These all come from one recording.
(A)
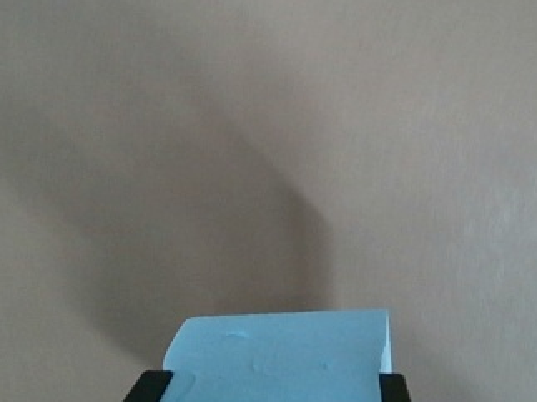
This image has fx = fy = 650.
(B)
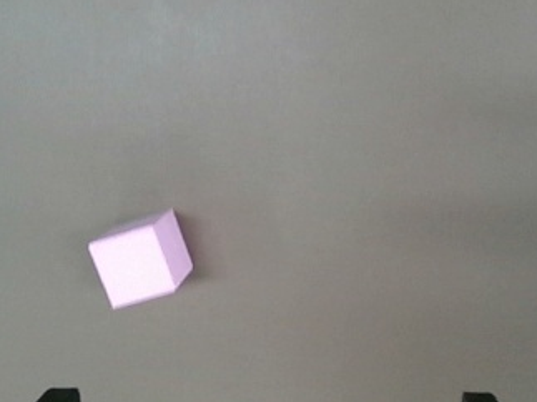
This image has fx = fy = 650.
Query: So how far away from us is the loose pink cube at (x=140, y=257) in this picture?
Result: ~55.9 centimeters
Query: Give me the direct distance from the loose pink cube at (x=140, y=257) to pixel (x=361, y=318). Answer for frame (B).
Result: ~21.1 centimeters
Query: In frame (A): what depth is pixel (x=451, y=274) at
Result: ~22.3 centimeters
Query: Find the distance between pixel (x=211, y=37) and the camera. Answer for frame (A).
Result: ~20.2 centimeters
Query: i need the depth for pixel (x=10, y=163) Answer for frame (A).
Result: ~21.7 centimeters
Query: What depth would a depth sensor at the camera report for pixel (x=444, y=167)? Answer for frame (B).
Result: ~56.2 centimeters
